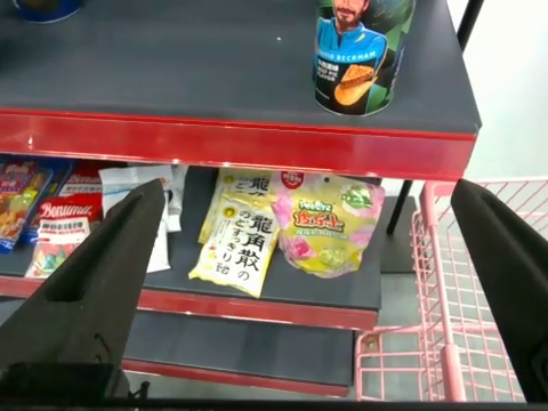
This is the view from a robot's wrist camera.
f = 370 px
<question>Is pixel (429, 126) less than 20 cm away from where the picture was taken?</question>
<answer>No</answer>
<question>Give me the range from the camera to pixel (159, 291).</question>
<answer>Approx. 66 cm</answer>
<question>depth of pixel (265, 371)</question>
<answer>Approx. 96 cm</answer>
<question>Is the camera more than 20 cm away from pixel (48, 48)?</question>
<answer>Yes</answer>
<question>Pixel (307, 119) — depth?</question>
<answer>Approx. 29 cm</answer>
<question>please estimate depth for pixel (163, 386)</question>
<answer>Approx. 104 cm</answer>
